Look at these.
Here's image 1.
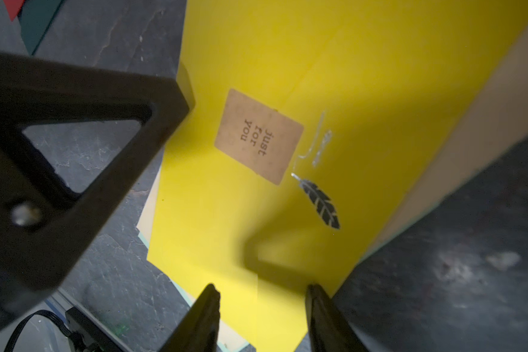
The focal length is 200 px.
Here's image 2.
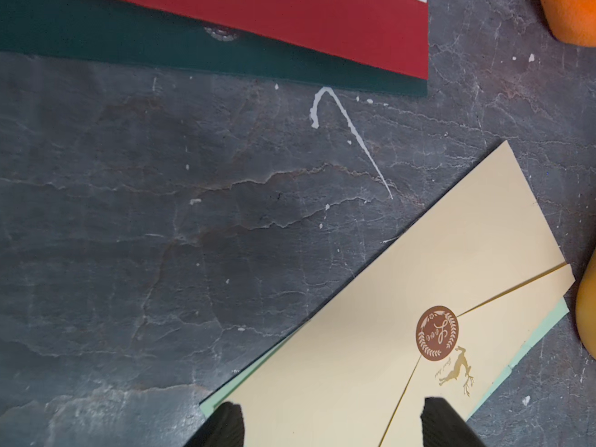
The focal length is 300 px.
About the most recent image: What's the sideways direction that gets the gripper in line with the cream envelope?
right
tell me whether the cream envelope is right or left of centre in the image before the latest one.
right
